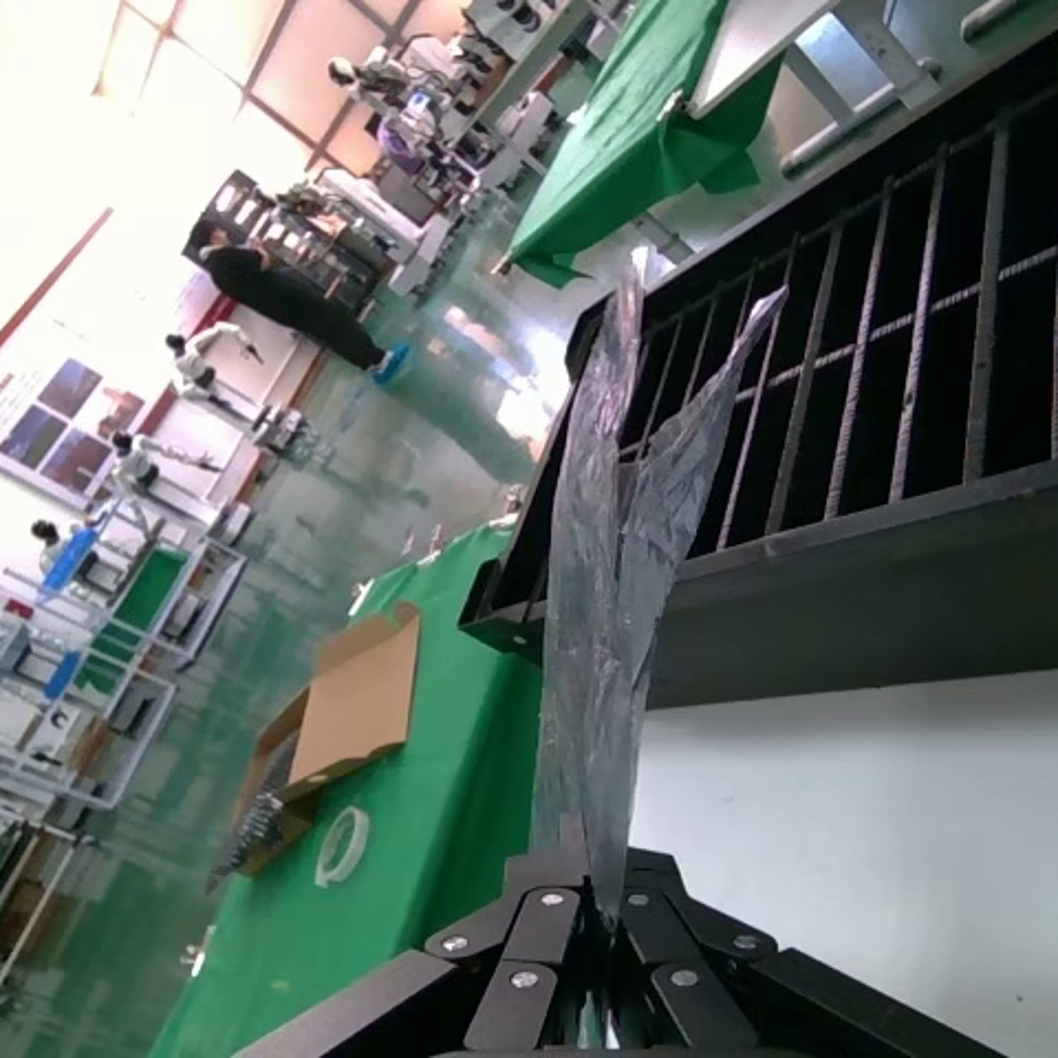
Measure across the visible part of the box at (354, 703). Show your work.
True size ≈ 43.8 cm
Edge pixels: (242, 871), (418, 610)
Apparent size = √((418 − 242)² + (871 − 610)²) = 315 px
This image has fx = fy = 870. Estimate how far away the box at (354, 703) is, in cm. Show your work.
Distance from the camera = focal length × true size / apparent size = 870 × 43.8 / 315 = 121.0 cm
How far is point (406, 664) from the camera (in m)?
1.156
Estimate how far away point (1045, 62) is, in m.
0.459
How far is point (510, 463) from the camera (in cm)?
347.6
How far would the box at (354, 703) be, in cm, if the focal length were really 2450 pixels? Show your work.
Distance from the camera = focal length × true size / apparent size = 2450 × 43.8 / 315 = 340.7 cm
